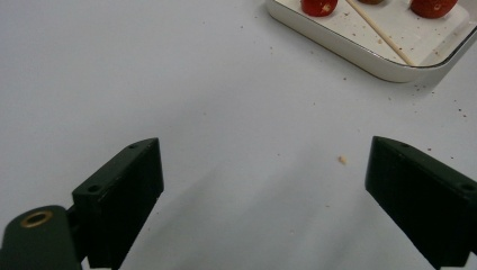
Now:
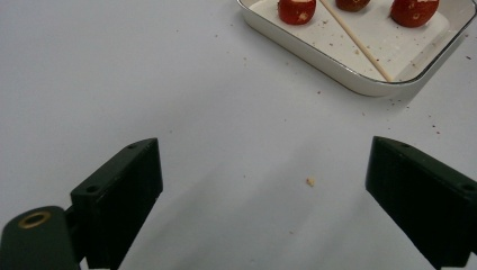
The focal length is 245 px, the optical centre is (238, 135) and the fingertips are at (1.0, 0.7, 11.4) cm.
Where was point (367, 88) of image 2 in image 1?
[392, 73]
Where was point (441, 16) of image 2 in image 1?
[461, 8]
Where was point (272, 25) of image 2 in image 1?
[297, 14]
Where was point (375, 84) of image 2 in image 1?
[401, 69]
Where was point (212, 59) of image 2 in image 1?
[239, 48]
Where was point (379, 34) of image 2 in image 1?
[400, 24]
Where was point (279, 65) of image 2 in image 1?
[304, 54]
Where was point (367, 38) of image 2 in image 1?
[388, 29]
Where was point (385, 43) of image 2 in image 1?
[406, 33]
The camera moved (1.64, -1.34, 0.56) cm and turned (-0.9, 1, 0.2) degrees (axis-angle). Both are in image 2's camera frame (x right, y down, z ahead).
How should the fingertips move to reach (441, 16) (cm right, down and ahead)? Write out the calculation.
In image 1: (461, 8)
Lens distortion: small, but there's too little parallax to triangulate reliably
Depth by eye ≈ 20.8 cm
Right of the camera ≈ 17.4 cm
Down from the camera ≈ -10.2 cm
Offset = (right, down, depth) - fingertips = (17.4, -10.2, 20.8) - (1.0, 0.7, 11.4) = (16.4, -10.9, 9.4) cm
Between the fingers? no
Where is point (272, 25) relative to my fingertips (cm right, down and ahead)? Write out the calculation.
In image 1: (297, 14)
Lens distortion: small
With the camera's turn undone = (297, 14) rotated by (0.9, -1, -0.2) degrees = (293, 9)
Shift in x = 293 - 272 = 21 px
Pixels from centre = 293 - 238 = 55 px
Depth = (focal length * move right - pixels from centre * move ahead) / shift = (245 * 1.64 - 55 * 0.56) / 21 = (401.8 - 30.8) / 21 = 371 / 21 = 17.7 cm
Right of the camera = (x - centre x) * depth / focal length = (272 - 238) * 17.7 / 245 = 2.5 cm
Down from the camera = (y - centre y) * depth / focal length = (25 - 135) * 17.7 / 245 = -7.9 cm
Offset = (right, down, depth) - fingertips = (2.5, -7.9, 17.7) - (1.0, 0.7, 11.4) = (1.5, -8.6, 6.3) cm
Between the fingers? no
